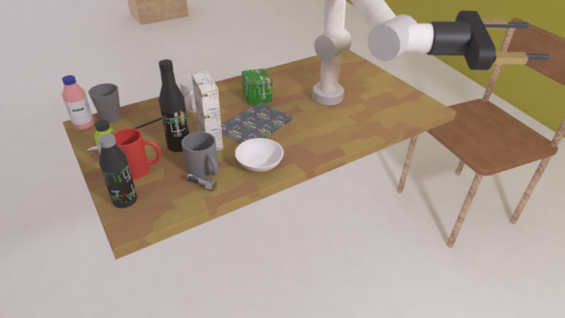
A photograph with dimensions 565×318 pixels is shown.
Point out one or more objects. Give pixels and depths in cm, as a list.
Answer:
- mug [202, 158]: 94.5 cm
- cup [106, 103]: 110.0 cm
- box [256, 86]: 120.4 cm
- bolt [208, 183]: 93.2 cm

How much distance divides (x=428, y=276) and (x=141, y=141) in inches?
52.78

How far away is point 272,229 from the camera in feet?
6.315

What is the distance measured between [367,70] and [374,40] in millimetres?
622

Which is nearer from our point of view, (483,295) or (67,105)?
(67,105)

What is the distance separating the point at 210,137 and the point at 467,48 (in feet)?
1.915

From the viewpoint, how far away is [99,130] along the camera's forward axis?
0.951 metres

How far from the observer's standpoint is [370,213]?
79.54 inches

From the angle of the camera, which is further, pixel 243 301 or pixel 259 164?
pixel 243 301

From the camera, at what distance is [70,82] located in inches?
41.39

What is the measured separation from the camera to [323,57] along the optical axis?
1162 mm

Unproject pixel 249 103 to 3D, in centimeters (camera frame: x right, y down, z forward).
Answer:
(-9.8, -16.5, 123.0)

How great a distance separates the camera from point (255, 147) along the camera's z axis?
3.446ft

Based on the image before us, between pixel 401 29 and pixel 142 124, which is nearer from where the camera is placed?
pixel 401 29

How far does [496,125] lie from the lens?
5.944 feet

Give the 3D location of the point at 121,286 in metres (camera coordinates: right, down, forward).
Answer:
(-0.647, 0.513, 1.673)

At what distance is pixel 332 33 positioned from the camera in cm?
112.5

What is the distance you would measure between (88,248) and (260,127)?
1.146 metres
